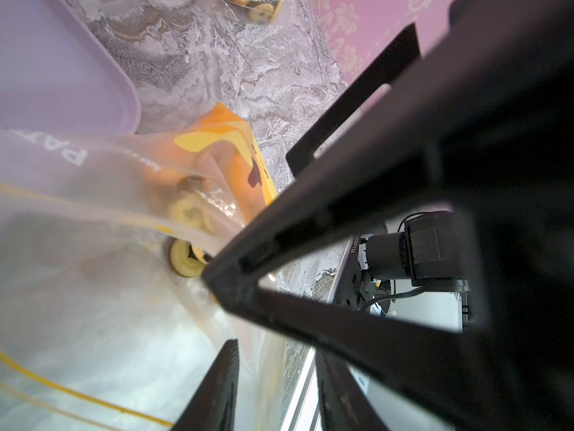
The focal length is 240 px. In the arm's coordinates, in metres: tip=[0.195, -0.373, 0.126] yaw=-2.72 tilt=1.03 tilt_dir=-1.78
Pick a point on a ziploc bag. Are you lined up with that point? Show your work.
Ziploc bag: at (79, 340)
Spot straight below the gripper: (167, 323)
Gap right in the image ≈ -0.049 m
Gap up in the image ≈ -0.004 m
Image right, in the arm's axes = (cos(yaw), sin(yaw)) = (cos(-2.72), sin(-2.72)) = (-0.912, -0.409)
Image up, in the arm's axes = (-sin(yaw), cos(yaw)) = (0.409, -0.912)
Move = gap right × image right + gap up × image up = -0.049 × (-0.912, -0.409) + (-0.004) × (0.409, -0.912) = (0.043, 0.024) m
Target = tip + move = (0.195, -0.373) + (0.043, 0.024) = (0.238, -0.349) m
Length of the move = √(0.043² + 0.024²) = 0.049 m
Lined up (within 0.02 m)? 0.049 ≥ 0.02, so no
